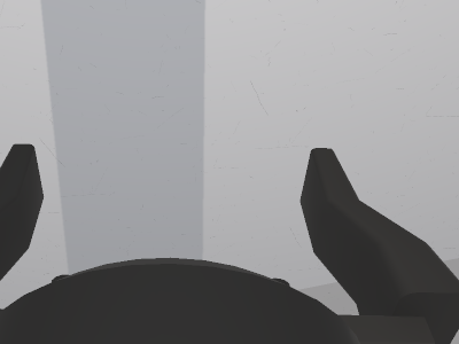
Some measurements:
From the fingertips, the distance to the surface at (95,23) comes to 26.1 cm.
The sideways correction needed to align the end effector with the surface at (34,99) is 11.0 cm left.
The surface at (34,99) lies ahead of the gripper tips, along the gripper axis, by 24.2 cm.
